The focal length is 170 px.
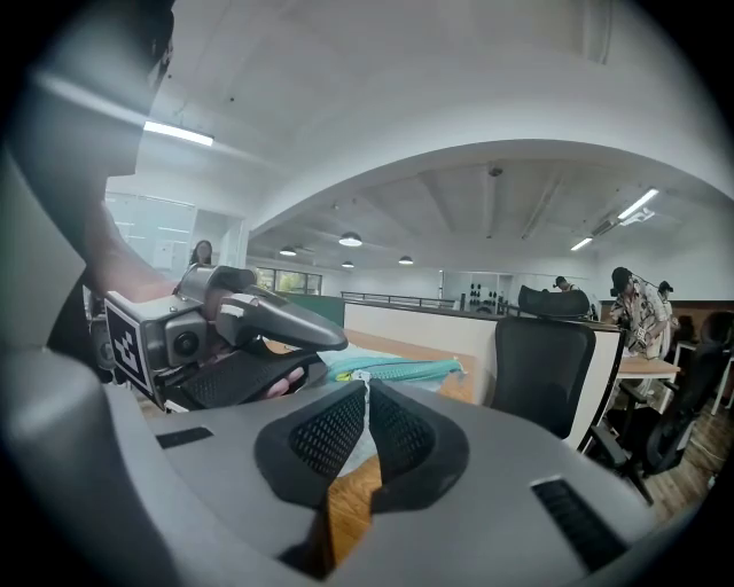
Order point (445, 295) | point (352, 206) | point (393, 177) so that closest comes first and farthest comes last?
point (393, 177), point (352, 206), point (445, 295)

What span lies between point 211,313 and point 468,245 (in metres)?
6.368

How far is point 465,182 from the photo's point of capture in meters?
2.846

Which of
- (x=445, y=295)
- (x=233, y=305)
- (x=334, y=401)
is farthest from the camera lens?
(x=445, y=295)

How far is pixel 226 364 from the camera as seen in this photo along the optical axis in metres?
0.106

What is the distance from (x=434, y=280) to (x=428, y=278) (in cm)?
21.5

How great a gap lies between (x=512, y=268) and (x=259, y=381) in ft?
21.040

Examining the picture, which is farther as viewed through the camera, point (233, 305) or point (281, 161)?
point (281, 161)

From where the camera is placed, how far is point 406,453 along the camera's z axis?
2.57 inches

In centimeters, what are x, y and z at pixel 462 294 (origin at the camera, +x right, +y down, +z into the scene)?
(328.4, -0.2, 569.4)

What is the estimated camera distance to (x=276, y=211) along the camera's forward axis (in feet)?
7.601

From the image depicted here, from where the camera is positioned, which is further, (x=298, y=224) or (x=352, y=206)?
(x=298, y=224)

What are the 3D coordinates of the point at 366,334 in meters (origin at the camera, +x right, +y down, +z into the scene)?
(-0.024, 0.286, 1.213)

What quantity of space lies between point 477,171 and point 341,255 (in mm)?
5117

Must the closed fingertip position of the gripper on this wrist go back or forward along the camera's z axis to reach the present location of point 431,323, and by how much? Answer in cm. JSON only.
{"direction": "forward", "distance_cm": 87.1}

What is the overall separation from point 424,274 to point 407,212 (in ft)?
7.776

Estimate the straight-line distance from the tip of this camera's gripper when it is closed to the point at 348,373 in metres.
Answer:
0.026

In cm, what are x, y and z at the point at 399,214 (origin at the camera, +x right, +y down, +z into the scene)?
(81.8, -217.4, 446.7)

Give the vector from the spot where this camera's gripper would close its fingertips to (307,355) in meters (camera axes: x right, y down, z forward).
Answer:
(-0.043, -0.003, 0.024)

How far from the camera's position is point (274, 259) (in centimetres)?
598.6

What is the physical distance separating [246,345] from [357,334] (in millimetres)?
1105

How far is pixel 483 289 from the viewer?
17.740ft

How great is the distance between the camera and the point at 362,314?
49.79 inches

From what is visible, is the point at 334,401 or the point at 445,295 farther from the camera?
the point at 445,295

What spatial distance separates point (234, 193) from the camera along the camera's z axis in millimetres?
2478

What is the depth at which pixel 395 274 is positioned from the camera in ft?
20.838

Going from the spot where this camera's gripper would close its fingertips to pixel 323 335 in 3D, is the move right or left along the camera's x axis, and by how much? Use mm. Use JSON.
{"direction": "left", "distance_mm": 29}
